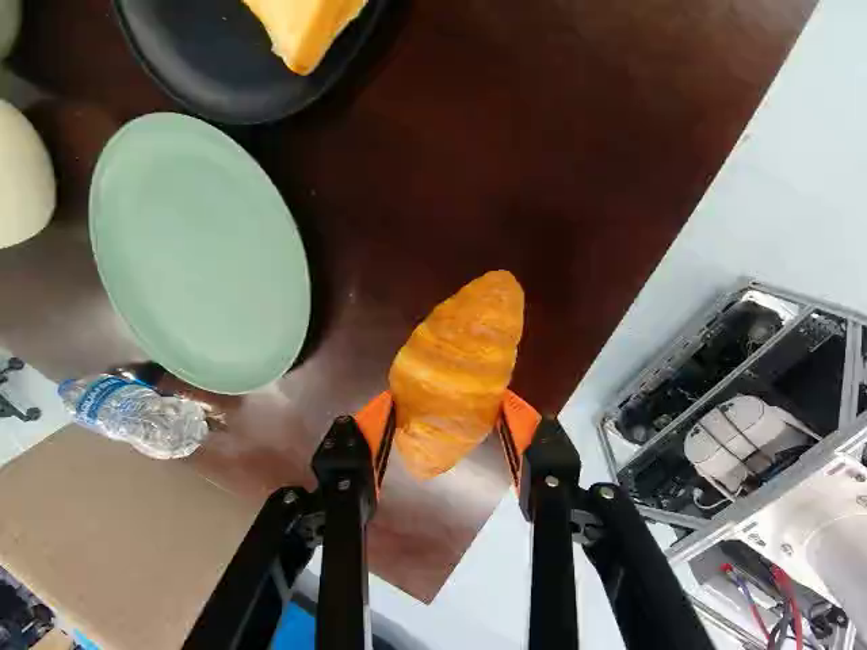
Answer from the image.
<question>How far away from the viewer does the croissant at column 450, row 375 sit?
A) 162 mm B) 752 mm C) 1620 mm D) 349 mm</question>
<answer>A) 162 mm</answer>
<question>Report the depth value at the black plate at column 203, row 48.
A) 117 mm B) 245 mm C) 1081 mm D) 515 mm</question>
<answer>B) 245 mm</answer>
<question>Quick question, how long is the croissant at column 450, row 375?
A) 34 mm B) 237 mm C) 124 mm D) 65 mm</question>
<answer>C) 124 mm</answer>
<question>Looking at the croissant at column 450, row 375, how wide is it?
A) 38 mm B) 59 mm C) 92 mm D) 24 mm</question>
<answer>B) 59 mm</answer>
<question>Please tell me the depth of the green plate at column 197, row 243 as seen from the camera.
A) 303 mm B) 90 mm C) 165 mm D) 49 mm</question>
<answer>A) 303 mm</answer>
